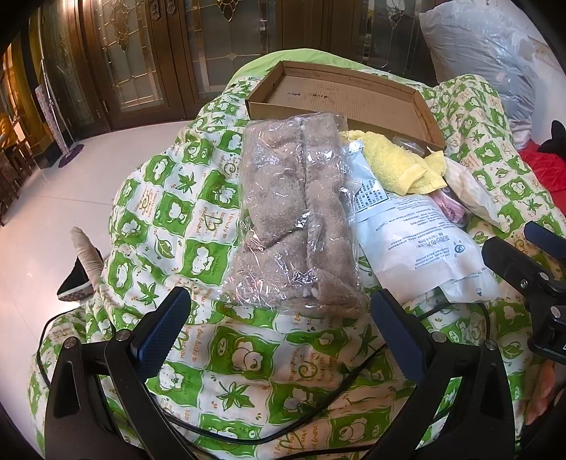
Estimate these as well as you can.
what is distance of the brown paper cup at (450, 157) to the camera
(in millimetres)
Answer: not in this picture
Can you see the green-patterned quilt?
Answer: yes
